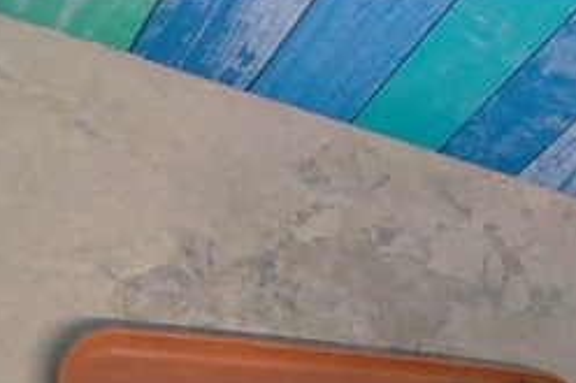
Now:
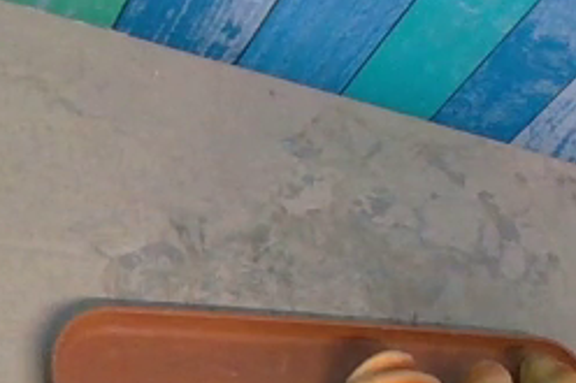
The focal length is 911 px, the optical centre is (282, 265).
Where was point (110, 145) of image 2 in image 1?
[122, 166]
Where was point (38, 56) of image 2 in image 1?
[55, 77]
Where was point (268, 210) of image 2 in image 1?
[276, 236]
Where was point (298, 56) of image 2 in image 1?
[310, 85]
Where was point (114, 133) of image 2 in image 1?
[127, 155]
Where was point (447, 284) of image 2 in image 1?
[450, 315]
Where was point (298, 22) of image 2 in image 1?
[311, 50]
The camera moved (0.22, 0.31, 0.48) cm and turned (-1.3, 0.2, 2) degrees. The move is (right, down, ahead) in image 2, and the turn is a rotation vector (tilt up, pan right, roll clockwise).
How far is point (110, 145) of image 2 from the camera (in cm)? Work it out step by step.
Same point in image 1: (122, 166)
Lens distortion: small
With the camera's turn undone = (122, 166) rotated by (1.3, -0.2, -2) degrees = (115, 151)
Shift in y = 151 - 145 = 6 px, too small to triangulate
Depth ≈ 50.9 cm
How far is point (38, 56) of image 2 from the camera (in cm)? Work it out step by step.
Same point in image 1: (55, 77)
Lens distortion: small
With the camera's turn undone = (55, 77) rotated by (1.3, -0.2, -2) degrees = (44, 63)
Shift in y = 63 - 56 = 7 px, too small to triangulate
Depth ≈ 51.8 cm
